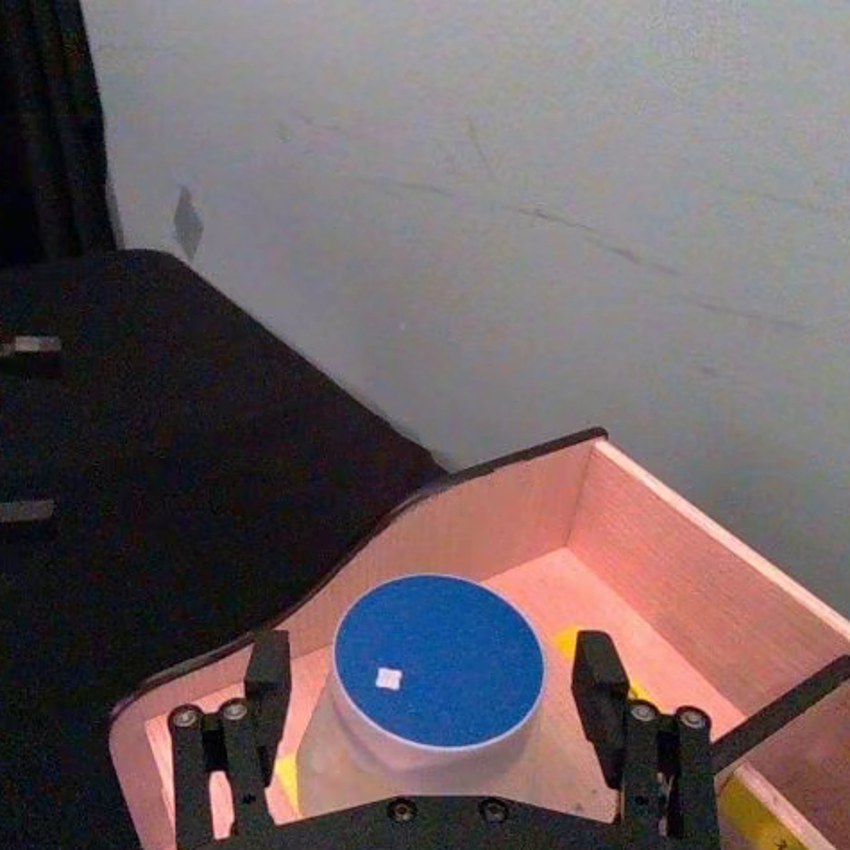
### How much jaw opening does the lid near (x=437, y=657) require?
Around 4.2 centimeters.

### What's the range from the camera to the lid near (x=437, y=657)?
Around 14.4 centimeters.

